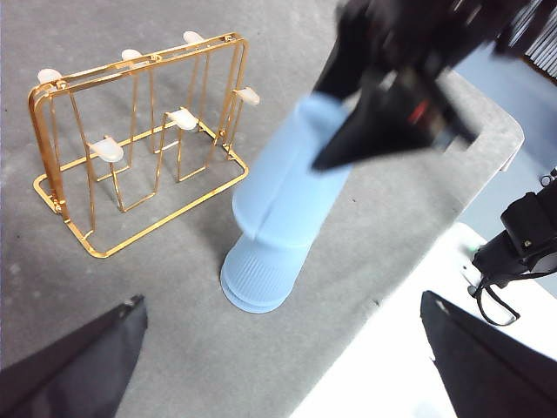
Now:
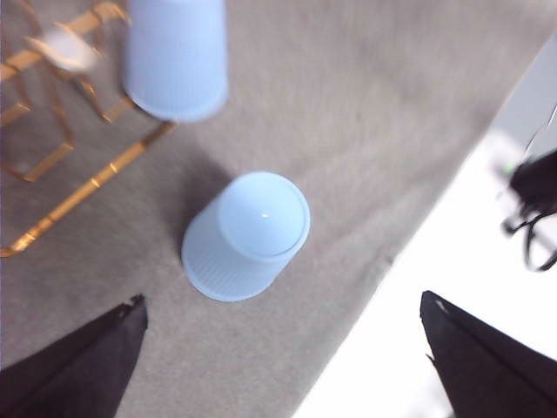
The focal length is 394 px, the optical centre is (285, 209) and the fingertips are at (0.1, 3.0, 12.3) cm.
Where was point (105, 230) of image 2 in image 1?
[169, 250]
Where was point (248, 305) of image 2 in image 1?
[265, 318]
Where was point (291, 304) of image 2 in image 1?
[298, 322]
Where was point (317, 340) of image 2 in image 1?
[317, 353]
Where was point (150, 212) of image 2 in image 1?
[201, 242]
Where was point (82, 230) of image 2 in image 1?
[154, 248]
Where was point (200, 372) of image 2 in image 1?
[226, 361]
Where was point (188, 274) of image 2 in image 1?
[223, 288]
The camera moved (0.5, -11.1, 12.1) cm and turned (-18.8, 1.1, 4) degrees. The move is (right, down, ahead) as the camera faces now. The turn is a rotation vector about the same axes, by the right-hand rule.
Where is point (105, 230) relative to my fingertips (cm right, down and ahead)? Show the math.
Same point in image 1: (169, 250)
Lens distortion: small
Without the rotation = (169, 250) rotated by (18.8, -1.1, -4) degrees = (157, 128)
Shift in y = 128 − 230 = -102 px
Pixels from centre = 128 − 209 = -81 px
Depth = (focal length × move down − pixels from centre × move ahead) / shift = (394 × (-11.1) − (-81) × 12.1) / (-102) = (-4373.4 − (-980.1)) / (-102) = -3393.3 / (-102) = 33.3 cm
Right of the camera ≈ -15.0 cm
Down from the camera ≈ 1.7 cm
From the fingertips = (right, down, depth) − fingertips = (-15.0, 1.7, 33.3) − (0.1, 3.0, 12.3) = (-15.1, -1.3, 21.0) cm
Would closing now pinch that exact spot? no
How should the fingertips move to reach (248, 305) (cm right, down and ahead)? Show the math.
Same point in image 1: (265, 318)
Lens distortion: small
Without the rotation = (265, 318) rotated by (18.8, -1.1, -4) degrees = (261, 188)
Shift in y = 188 − 305 = -117 px
Pixels from centre = 188 − 209 = -21 px
Depth = (focal length × move down − pixels from centre × move ahead) / shift = (394 × (-11.1) − (-21) × 12.1) / (-117) = (-4373.4 − (-254.1)) / (-117) = -4119.3 / (-117) = 35.2 cm
Right of the camera = (x − centre x) × depth / focal length = (248 − 285) × 35.2 / 394 = -3.3 cm
Down from the camera = (y − centre y) × depth / focal length = (305 − 209) × 35.2 / 394 = 8.6 cm
From the fingertips = (right, down, depth) − fingertips = (-3.3, 8.6, 35.2) − (0.1, 3.0, 12.3) = (-3.4, 5.6, 22.9) cm
Would closing now pinch that exact spot? no
